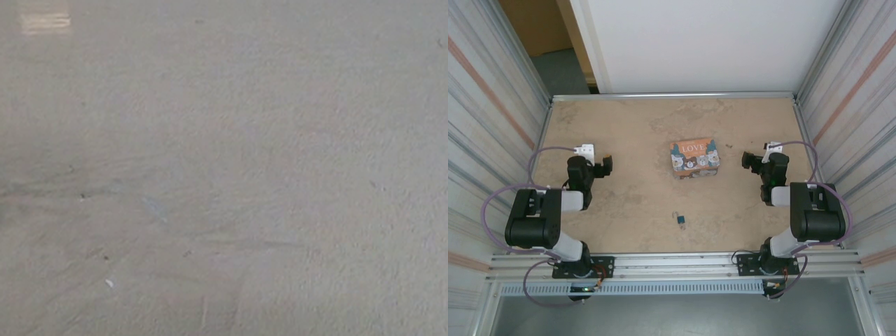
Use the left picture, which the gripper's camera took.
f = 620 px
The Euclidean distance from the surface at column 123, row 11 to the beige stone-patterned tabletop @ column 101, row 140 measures 3.4 inches.
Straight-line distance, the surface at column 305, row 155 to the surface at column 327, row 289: 2.2 inches.
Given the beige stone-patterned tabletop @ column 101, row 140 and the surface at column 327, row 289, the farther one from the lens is the beige stone-patterned tabletop @ column 101, row 140.
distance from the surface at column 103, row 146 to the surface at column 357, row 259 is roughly 3.9 inches
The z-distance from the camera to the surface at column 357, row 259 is 8.0 inches.
